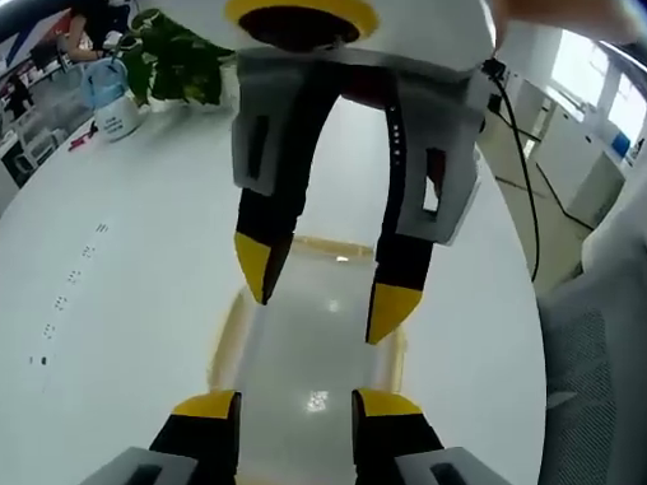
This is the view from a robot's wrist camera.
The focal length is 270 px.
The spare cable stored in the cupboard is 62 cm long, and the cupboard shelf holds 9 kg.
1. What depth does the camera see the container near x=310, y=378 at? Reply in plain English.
The container near x=310, y=378 sits 0.202m from the camera.
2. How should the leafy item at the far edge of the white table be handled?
Move it gently by its base or pot so that the leaves are not torn or bent.
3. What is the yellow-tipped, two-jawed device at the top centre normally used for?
Gripping and picking up objects.
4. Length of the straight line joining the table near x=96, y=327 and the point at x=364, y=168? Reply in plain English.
The distance from the table near x=96, y=327 to the point at x=364, y=168 is 0.405m.
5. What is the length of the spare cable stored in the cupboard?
62 cm
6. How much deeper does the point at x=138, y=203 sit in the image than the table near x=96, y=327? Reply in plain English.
Along the optical axis, the point at x=138, y=203 is offset behind the table near x=96, y=327 by 0.120m.
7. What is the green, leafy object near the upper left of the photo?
It is a plant with broad green leaves.
